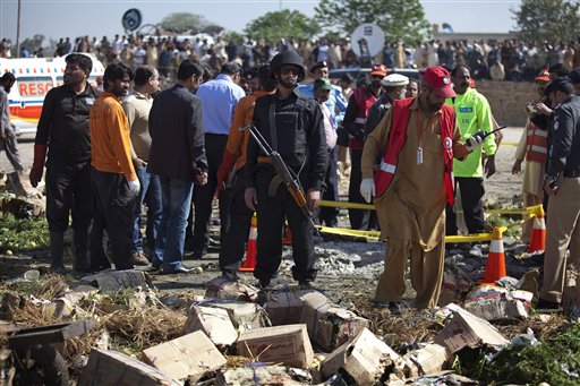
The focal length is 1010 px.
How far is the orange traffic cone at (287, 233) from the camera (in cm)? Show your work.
Edges: (286, 223), (285, 245)
Real size ≈ 25.8 cm
Size in the image = √((286 - 285)² + (245 - 223)²) = 22 px
Distance from the camera = focal length × real size / size in the image = 1010 × 25.8 / 22 = 1184.5 cm
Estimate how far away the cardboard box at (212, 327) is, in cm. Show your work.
Edges: (188, 314), (238, 334)
Real size ≈ 38.4 cm
Size in the image = √((238 - 188)² + (334 - 314)²) = 54 px
Distance from the camera = focal length × real size / size in the image = 1010 × 38.4 / 54 = 718.2 cm
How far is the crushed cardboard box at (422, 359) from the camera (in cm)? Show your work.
Edges: (402, 357), (448, 357)
Real size ≈ 30.7 cm
Size in the image = 448 - 402 = 46 px
Distance from the camera = focal length × real size / size in the image = 1010 × 30.7 / 46 = 674.1 cm
